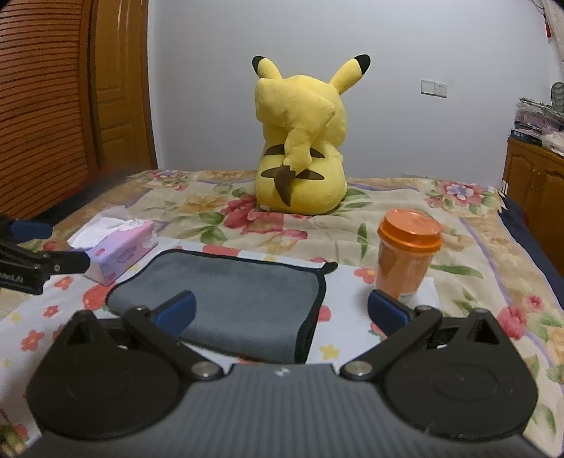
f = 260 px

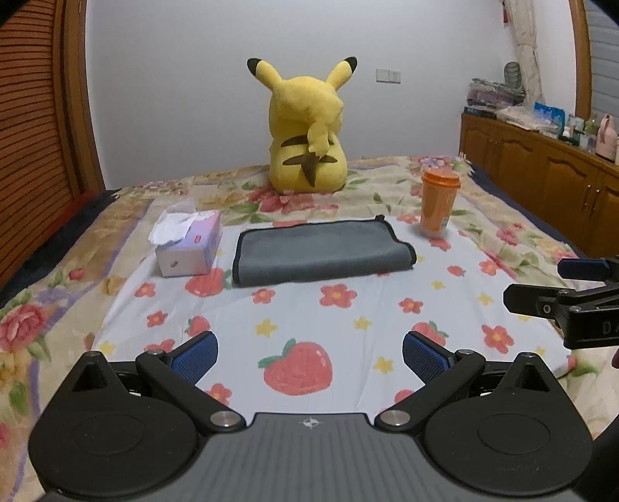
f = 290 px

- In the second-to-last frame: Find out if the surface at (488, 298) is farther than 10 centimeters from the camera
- Yes.
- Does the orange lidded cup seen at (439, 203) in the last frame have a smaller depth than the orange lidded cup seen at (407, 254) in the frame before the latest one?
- No.
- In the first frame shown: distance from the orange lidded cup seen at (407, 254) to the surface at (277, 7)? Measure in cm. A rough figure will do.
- About 171 centimeters.
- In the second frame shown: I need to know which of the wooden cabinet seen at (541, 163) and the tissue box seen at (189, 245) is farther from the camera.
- The wooden cabinet.
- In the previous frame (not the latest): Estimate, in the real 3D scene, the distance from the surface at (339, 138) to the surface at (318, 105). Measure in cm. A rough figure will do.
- About 16 centimeters.
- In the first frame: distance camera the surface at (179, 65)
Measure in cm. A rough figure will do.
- About 150 centimeters.
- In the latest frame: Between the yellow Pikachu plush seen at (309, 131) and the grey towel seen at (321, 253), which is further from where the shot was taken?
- The yellow Pikachu plush.
